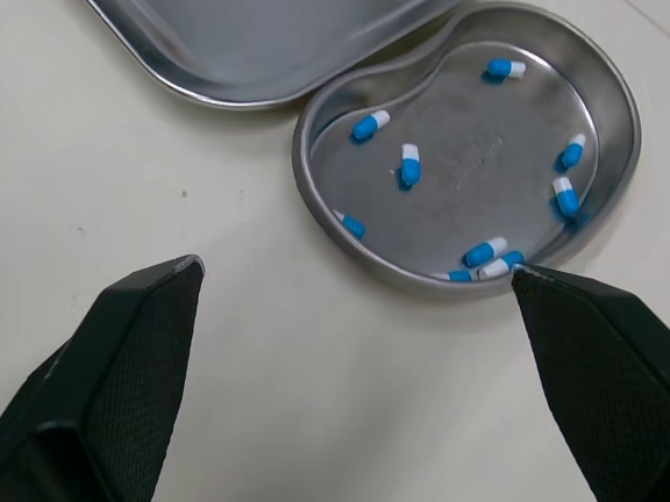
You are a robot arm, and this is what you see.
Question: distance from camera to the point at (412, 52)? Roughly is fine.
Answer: 8 in

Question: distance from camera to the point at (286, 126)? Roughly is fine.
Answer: 8 in

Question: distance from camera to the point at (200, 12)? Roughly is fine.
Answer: 9 in

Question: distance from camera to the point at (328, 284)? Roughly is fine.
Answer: 7 in

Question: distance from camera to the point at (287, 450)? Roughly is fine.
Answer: 6 in

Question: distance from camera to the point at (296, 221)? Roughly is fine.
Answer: 7 in

